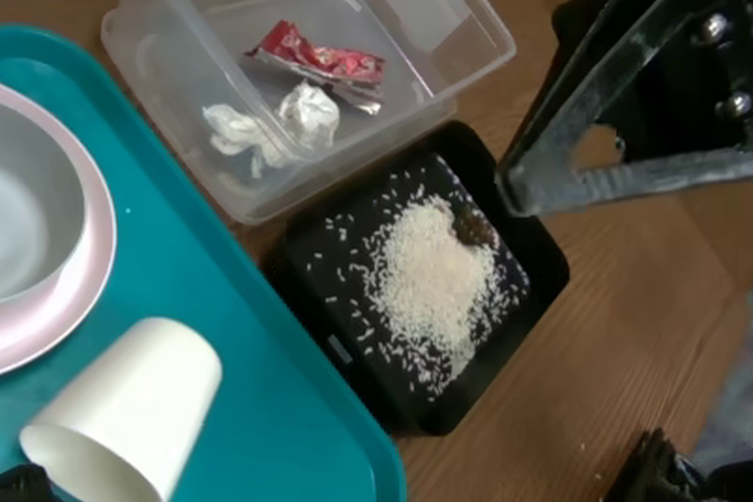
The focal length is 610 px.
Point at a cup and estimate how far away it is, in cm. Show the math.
Pixel: (132, 411)
Opposite edges: (80, 499), (160, 319)
Span in pixels = √((160 − 80)² + (499 − 319)²) = 197 px
Actual span ≈ 9.7 cm
Depth = focal length × actual span / span in pixels = 610 × 9.7 / 197 = 30.0 cm
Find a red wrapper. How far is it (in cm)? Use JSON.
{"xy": [315, 57], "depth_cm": 50.3}
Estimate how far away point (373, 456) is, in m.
0.417
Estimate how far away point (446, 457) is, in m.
0.460
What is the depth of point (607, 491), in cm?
54.5
